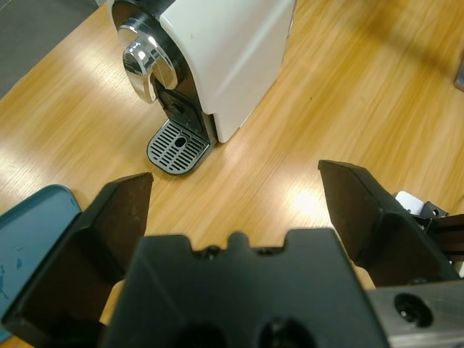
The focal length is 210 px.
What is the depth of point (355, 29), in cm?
42.8
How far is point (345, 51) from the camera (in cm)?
41.4
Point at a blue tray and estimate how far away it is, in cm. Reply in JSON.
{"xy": [31, 228], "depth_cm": 33.0}
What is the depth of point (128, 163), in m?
0.36
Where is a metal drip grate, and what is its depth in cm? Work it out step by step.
Position in the image: (175, 150)
Edges: (154, 135), (196, 163)
Apparent size = sqrt((196 - 154)**2 + (163 - 135)**2) = 50 px
Actual size ~ 8.2 cm
Depth = focal length * actual size / apparent size = 210 * 8.2 / 50 = 34.4 cm
